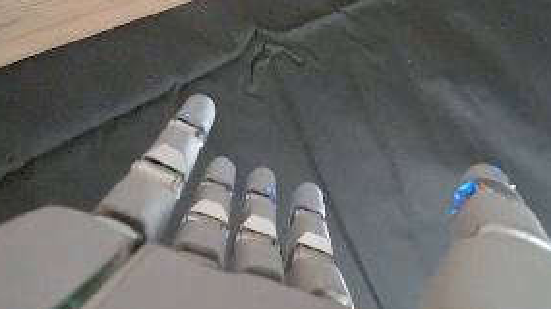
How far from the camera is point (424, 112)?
62.1cm

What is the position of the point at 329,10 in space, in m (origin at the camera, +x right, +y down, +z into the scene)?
(0.074, -0.178, 0.583)

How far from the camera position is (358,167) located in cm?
57.7

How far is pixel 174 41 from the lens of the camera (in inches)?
20.10

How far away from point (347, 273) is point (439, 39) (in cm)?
35.0

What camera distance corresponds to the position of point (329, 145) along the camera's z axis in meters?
0.565

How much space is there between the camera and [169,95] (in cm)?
50.3

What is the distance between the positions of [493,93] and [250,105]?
40.1 cm

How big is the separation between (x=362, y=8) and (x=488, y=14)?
0.233 meters

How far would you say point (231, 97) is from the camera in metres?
0.526

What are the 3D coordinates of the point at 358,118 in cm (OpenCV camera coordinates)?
(11.5, -4.4, 58.3)

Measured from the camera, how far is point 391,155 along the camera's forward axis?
0.596 m

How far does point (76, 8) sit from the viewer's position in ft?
1.317

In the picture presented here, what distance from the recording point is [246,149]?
0.527 metres

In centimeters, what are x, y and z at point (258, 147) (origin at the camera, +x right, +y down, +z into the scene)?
(-2.0, -0.7, 53.2)

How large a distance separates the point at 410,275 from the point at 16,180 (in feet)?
1.621

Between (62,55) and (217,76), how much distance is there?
0.165 metres

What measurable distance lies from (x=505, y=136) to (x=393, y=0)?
0.878 feet
